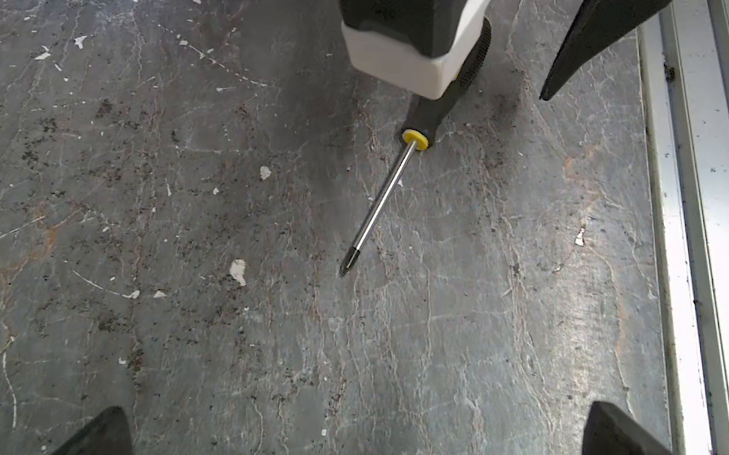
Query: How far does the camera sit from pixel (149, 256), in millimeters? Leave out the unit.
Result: 232
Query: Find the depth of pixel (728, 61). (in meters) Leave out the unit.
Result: 0.265
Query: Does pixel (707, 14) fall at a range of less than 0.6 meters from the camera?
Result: yes
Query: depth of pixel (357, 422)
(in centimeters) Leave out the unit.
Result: 19.7
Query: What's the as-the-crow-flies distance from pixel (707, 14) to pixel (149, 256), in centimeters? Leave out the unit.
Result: 35.3
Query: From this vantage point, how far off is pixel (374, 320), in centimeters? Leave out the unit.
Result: 21.3
